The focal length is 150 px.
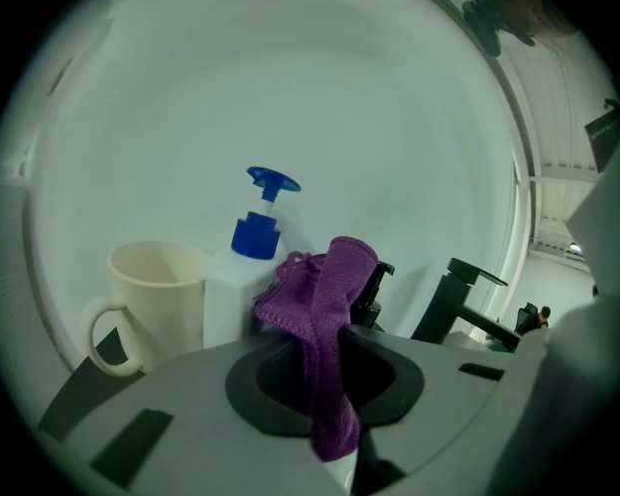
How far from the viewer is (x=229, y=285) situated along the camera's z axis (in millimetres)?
67

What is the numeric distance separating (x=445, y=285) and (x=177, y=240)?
336 millimetres

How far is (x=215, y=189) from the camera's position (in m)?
0.120

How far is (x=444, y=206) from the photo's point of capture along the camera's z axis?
0.207 metres

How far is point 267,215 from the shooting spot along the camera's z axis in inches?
3.72

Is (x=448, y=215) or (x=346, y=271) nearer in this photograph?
(x=346, y=271)

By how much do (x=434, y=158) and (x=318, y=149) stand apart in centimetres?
20.4

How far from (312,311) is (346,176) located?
0.454ft

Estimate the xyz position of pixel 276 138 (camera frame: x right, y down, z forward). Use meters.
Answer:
(-0.033, -0.105, 0.123)

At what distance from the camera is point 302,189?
0.142 m

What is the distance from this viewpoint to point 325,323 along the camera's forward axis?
0.082 meters

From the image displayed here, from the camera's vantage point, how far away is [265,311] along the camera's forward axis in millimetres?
85

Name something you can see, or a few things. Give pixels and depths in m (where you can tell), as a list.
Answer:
- cream mug (152,293)
- black-topped pump (375,282): 0.139 m
- purple cloth (325,293): 0.089 m
- soap dispenser (253,261): 0.086 m

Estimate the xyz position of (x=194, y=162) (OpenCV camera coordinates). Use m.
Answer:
(-0.107, -0.080, 0.109)

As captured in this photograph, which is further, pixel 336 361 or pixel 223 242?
pixel 223 242

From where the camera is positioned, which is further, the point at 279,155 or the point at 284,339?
the point at 279,155

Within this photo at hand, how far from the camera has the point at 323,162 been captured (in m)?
0.141

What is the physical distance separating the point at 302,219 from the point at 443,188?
0.256 m
